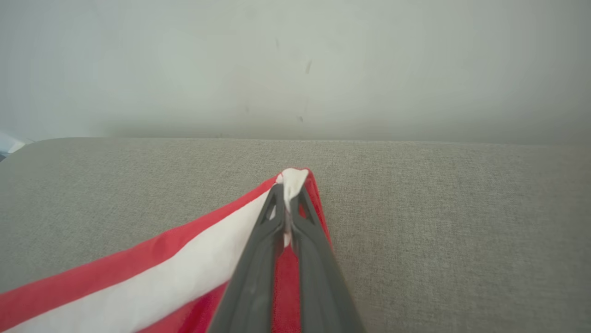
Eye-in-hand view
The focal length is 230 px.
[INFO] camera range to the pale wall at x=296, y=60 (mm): 291
